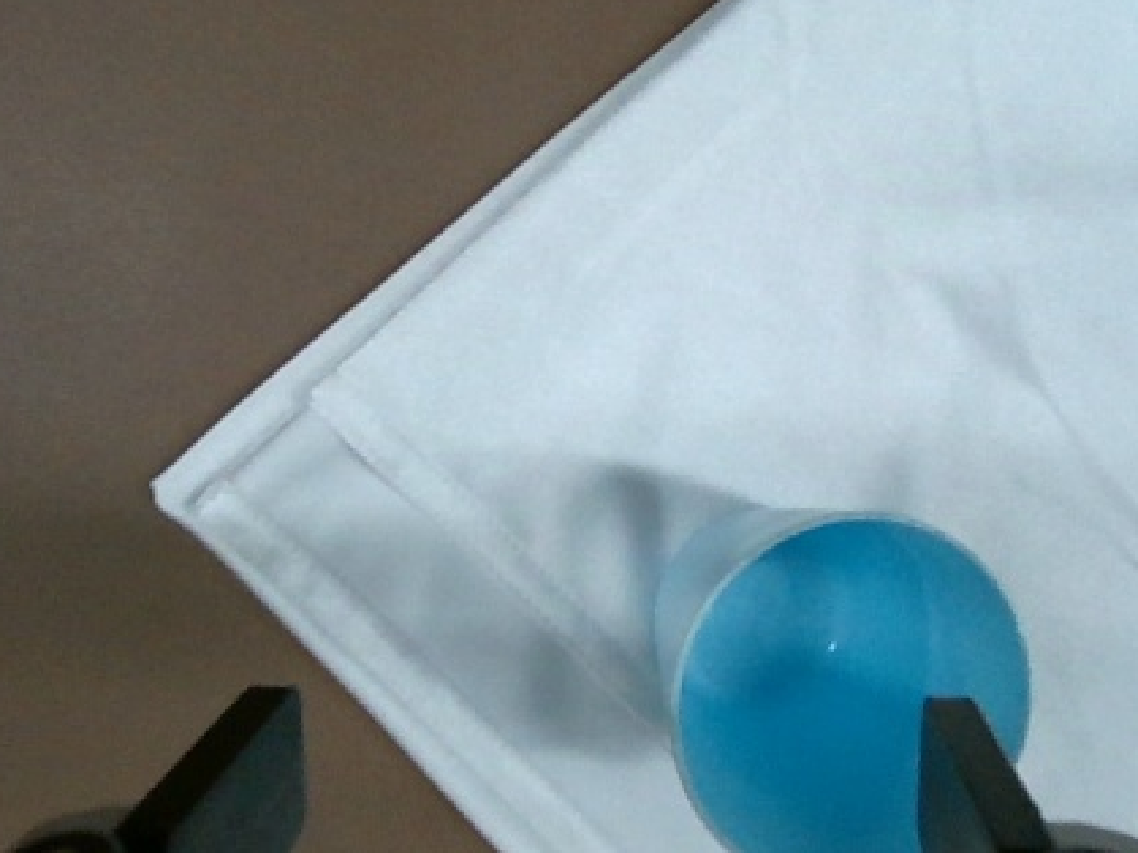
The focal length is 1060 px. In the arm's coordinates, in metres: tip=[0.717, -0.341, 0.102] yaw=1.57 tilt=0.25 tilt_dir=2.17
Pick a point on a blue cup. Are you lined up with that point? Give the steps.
Blue cup: at (808, 626)
Spot straight below the gripper: (555, 613)
Error right in the picture ≈ 0.066 m
Error up in the picture ≈ -0.006 m
Picture right, in the arm's axes = (cos(yaw), sin(yaw)) = (cos(1.57), sin(1.57)) = (0.001, 1.000)
Picture up, in the arm's axes = (-sin(yaw), cos(yaw)) = (-1.000, 0.001)
Move = error right × picture right + error up × picture up = 0.066 × (0.001, 1.000) + (-0.006) × (-1.000, 0.001) = (0.006, 0.066) m
Target = tip + move = (0.717, -0.341) + (0.006, 0.066) = (0.723, -0.275) m
Length of the move = √(0.006² + 0.066²) = 0.066 m
Lined up (within 0.02 m)? 0.066 ≥ 0.02, so no
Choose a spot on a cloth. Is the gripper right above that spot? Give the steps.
Cloth: at (1055, 224)
Spot straight below the gripper: (555, 613)
Error right in the picture ≈ 0.144 m
Error up in the picture ≈ 0.102 m
Picture right, in the arm's axes = (cos(yaw), sin(yaw)) = (cos(1.57), sin(1.57)) = (0.001, 1.000)
Picture up, in the arm's axes = (-sin(yaw), cos(yaw)) = (-1.000, 0.001)
Move = error right × picture right + error up × picture up = 0.144 × (0.001, 1.000) + 0.102 × (-1.000, 0.001) = (-0.102, 0.144) m
Target = tip + move = (0.717, -0.341) + (-0.102, 0.144) = (0.615, -0.197) m
Length of the move = √((-0.102)² + 0.144²) = 0.176 m
Lined up (within 0.02 m)? 0.176 ≥ 0.02, so no
